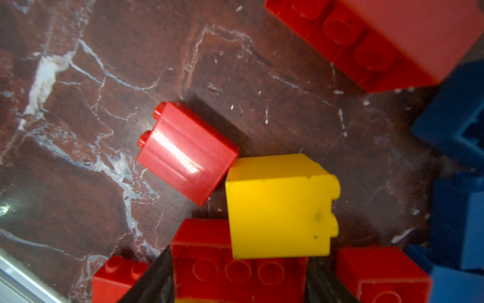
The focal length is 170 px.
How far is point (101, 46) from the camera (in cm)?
8.6
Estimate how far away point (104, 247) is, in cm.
11.3
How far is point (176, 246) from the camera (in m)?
0.083
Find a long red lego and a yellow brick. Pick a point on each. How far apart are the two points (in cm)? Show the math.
Long red lego: at (207, 238), depth ≈ 8.3 cm
Yellow brick: at (281, 190), depth ≈ 6.3 cm
Gap in the image plane ≈ 4.0 cm
Depth gap = 8.3 − 6.3 = 2.0 cm
Straight-line distance = √(gap in the image plane² + depth gap²) = √(4.0² + 2.0²) = 4.5 cm
